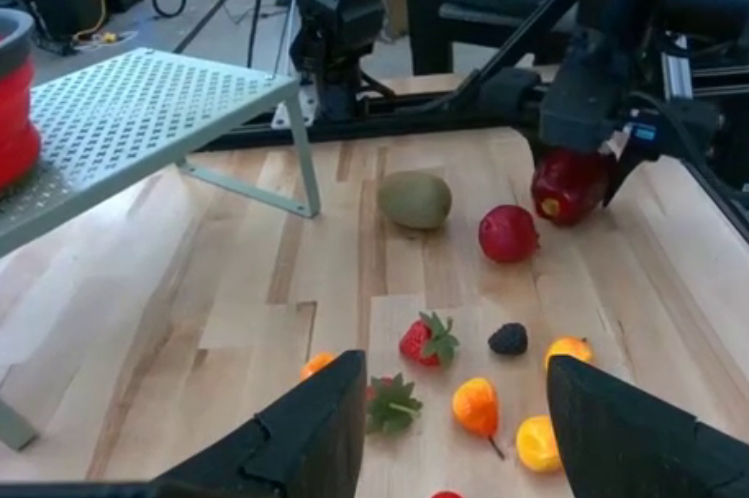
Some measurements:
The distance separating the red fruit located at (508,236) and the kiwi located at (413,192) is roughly 4 inches.
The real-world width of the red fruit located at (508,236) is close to 2 inches.
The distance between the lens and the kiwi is 18 inches.
